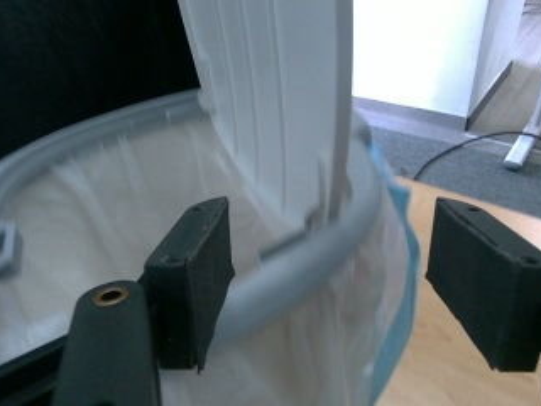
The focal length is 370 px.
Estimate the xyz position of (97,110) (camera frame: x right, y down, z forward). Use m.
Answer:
(-0.609, -0.327, 1.345)

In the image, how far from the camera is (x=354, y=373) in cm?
16.7

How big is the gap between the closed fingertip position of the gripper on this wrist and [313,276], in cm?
2.2

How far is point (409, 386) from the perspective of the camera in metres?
0.319

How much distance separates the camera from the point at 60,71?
1.220 metres

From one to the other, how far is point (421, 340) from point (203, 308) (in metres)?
0.334

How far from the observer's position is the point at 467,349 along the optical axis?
33.3 cm

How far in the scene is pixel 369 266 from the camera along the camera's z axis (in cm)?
15.1

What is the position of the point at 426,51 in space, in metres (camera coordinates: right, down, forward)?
(0.704, -0.681, 1.596)

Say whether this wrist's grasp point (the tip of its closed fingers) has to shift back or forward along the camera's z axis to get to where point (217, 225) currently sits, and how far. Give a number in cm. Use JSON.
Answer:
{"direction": "back", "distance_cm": 2.4}

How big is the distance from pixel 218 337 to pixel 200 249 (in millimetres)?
41

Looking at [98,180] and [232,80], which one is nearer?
[232,80]

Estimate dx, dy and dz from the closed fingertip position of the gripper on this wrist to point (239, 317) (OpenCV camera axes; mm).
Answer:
(-27, 29, 4)

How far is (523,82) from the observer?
1976mm

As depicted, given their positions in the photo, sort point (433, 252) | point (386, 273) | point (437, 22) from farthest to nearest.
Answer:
point (437, 22) → point (386, 273) → point (433, 252)

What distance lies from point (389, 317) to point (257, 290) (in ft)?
0.347

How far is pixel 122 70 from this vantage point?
1.358 m

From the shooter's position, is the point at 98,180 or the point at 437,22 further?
the point at 437,22

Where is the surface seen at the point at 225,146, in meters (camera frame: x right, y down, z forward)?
(-0.029, -0.038, 0.248)

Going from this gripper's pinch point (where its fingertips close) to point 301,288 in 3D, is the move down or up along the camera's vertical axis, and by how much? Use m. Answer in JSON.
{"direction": "down", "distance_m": 0.022}

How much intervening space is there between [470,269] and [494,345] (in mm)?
16

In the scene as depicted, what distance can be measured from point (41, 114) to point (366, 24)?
1.373 metres

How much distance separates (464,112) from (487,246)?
73.44 inches

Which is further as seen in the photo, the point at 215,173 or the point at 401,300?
the point at 215,173

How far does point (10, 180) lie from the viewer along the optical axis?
21.3cm

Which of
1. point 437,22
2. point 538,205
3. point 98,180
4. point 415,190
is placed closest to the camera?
point 98,180

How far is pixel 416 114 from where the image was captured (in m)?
1.780
